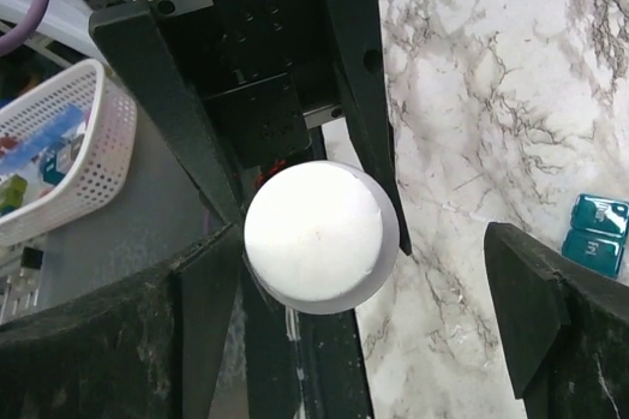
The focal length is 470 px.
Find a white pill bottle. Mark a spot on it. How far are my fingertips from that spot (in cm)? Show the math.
Where the fingertips would meet: pixel (363, 230), depth ≈ 14.9 cm
White pill bottle: pixel (319, 223), depth ≈ 13.2 cm
Ahead = object depth - fingertip depth = 13.2 - 14.9 = -1.7 cm
Right of the fingertips ≈ -1.1 cm
Down from the fingertips ≈ -0.4 cm
Total distance = sqrt(ahead^2 + right^2 + down^2) = sqrt((-1.7)^2 + (-1.1)^2 + (-0.4)^2) = 2.1 cm
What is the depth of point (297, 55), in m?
0.203
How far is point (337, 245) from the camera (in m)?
0.131
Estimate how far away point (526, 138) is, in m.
0.424
